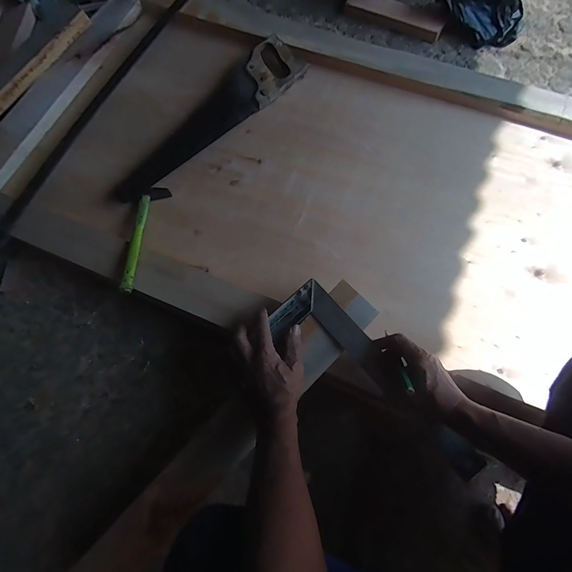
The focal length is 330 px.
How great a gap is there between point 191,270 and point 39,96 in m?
0.548

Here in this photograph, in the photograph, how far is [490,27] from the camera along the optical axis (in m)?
0.857

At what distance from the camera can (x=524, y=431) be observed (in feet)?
1.188

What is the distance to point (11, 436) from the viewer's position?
60.2 centimetres

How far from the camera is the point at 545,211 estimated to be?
2.115 feet

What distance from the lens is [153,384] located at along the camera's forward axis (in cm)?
63.5

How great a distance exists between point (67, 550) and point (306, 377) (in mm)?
481

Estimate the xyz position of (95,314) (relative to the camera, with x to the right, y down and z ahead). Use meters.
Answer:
(-0.398, 0.059, 0.691)

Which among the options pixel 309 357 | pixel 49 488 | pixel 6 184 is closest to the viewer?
pixel 309 357

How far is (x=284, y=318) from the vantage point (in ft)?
1.723

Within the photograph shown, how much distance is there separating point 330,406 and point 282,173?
0.476 m

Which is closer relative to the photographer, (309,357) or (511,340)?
(309,357)

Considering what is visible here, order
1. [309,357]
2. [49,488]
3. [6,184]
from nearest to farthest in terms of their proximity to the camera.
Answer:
[309,357]
[49,488]
[6,184]

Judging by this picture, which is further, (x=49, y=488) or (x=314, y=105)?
(x=314, y=105)

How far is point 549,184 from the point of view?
0.663m

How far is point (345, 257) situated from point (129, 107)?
0.581 metres

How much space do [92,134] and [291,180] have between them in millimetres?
447

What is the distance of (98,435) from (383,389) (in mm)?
519

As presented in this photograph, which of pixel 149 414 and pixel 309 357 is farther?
pixel 149 414

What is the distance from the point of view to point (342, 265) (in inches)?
24.18

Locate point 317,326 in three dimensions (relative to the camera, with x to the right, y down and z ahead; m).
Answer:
(0.049, 0.065, 0.526)

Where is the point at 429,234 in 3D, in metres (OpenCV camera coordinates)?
(0.280, -0.100, 0.645)

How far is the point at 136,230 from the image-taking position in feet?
2.064
